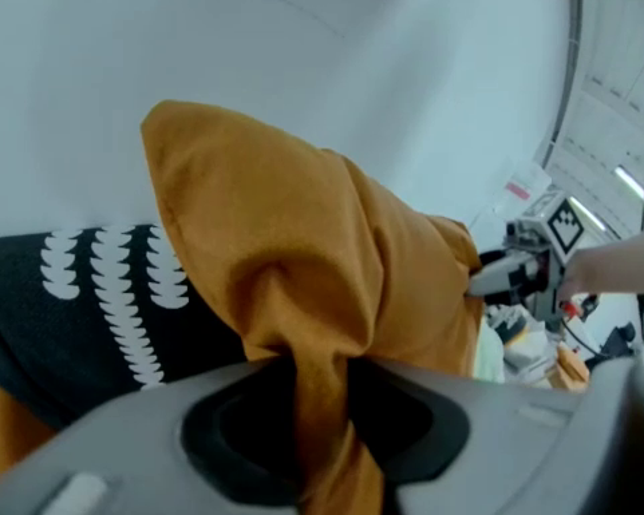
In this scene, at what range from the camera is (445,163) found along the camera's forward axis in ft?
2.105

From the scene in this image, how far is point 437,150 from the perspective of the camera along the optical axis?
0.561 m

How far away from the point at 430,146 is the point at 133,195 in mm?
719

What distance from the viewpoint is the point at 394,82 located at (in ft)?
1.060

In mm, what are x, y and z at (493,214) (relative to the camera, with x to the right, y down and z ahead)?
(1502, -375, 1463)

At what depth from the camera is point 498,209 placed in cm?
142.8

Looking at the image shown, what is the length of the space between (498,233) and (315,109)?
190.6cm

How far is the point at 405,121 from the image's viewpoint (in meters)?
0.411

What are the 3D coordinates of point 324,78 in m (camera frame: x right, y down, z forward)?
(0.007, -0.286, 0.260)

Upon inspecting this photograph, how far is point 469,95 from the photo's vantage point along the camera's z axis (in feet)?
1.498

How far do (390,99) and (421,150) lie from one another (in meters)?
0.222

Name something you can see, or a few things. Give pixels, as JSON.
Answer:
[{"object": "orange pillow", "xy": [279, 238]}]

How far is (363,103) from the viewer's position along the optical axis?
0.329 meters

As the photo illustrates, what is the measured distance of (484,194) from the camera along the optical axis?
1219 millimetres

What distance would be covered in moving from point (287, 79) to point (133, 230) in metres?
0.312

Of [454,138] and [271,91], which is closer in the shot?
[271,91]
